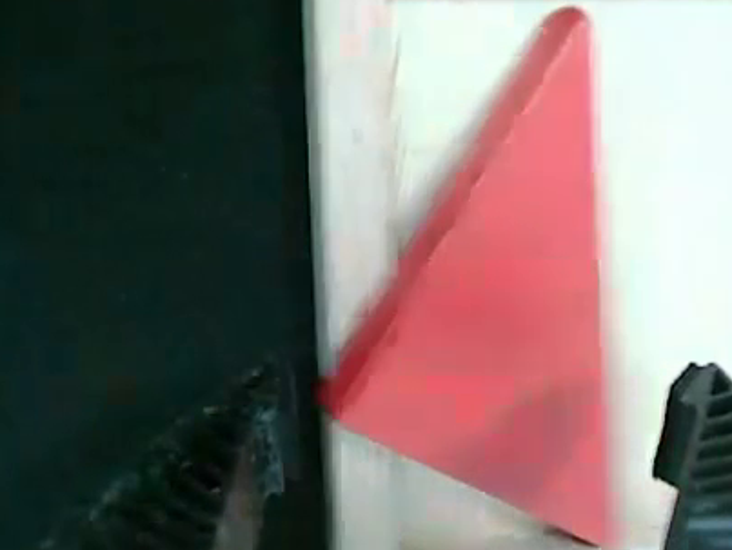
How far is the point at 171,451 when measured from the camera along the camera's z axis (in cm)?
10.5

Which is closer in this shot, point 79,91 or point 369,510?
point 79,91

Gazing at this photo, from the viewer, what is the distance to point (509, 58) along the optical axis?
4.66 inches

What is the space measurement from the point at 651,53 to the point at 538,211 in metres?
0.029

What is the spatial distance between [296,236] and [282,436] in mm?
30

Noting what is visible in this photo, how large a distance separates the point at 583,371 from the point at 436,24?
61 millimetres

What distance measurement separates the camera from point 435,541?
0.491 feet

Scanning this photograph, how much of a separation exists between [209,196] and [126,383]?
0.032m

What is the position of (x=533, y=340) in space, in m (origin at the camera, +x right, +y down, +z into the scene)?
(0.027, 0.010, 0.131)

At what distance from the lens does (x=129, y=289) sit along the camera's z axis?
0.395ft

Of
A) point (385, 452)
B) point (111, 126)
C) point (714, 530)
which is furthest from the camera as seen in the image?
point (385, 452)

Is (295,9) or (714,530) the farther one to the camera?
(295,9)

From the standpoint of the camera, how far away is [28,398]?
0.123m

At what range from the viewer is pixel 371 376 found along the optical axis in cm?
12.4

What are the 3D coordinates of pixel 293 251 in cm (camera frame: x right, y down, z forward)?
(-1.1, -0.4, 12.5)

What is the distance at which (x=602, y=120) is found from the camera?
12.6 cm

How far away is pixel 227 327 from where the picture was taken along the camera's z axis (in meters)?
0.127

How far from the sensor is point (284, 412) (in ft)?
0.402

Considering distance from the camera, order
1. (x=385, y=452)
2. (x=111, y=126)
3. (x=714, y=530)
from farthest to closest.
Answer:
(x=385, y=452) → (x=111, y=126) → (x=714, y=530)

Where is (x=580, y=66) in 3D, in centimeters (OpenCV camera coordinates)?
(3.0, -2.9, 11.7)

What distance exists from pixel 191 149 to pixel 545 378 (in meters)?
0.067
